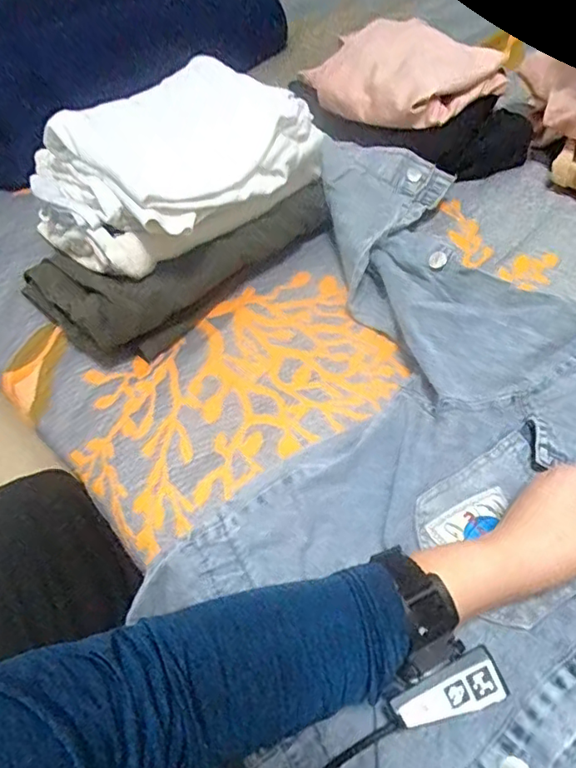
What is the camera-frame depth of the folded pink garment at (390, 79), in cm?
63.9
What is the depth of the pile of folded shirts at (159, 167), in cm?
53.3
